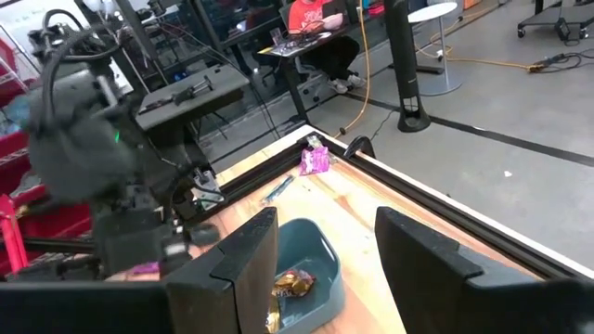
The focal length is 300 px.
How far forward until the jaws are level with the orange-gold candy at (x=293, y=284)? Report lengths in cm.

The orange-gold candy at (x=293, y=284): 25.9 cm.

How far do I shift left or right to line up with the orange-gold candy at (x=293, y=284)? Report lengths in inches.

Just about 1.0 in to the left.

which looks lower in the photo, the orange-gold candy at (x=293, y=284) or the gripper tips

The orange-gold candy at (x=293, y=284) is lower in the photo.

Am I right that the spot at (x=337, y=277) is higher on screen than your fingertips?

No.

